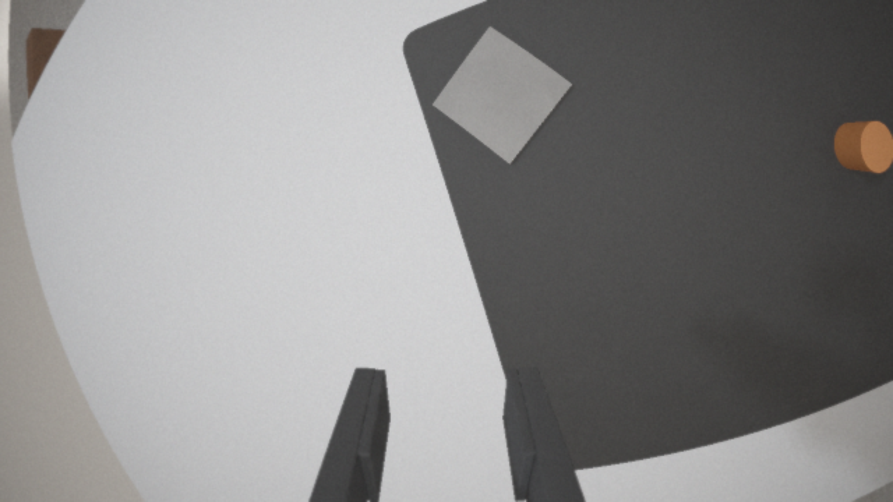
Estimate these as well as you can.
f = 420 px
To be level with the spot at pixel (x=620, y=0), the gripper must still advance 21.5 centimeters.
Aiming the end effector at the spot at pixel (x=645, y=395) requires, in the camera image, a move down.
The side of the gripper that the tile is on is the right.
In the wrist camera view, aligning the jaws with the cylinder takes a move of 28.4 centimeters right and 6.9 centimeters up.
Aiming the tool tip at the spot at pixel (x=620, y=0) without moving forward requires 12.4 centimeters right and 14.4 centimeters up.
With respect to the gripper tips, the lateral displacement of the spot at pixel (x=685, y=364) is 19.0 centimeters right.
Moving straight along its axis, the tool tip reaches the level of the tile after 22.6 centimeters.
